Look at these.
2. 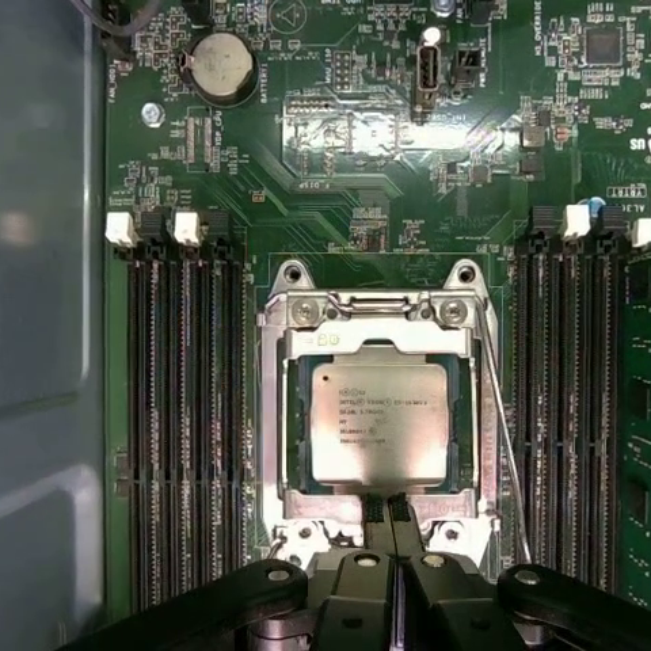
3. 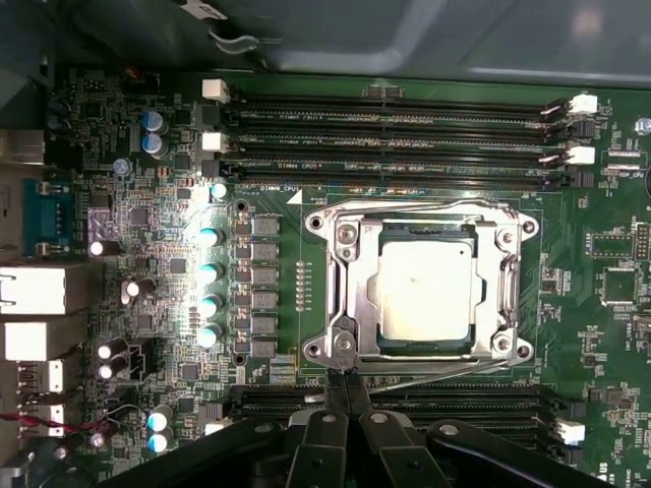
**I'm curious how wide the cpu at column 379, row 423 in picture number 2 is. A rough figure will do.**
43 mm.

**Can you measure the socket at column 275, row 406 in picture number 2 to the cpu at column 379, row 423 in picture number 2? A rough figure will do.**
35 mm.

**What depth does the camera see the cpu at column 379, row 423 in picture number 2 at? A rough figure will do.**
168 mm.

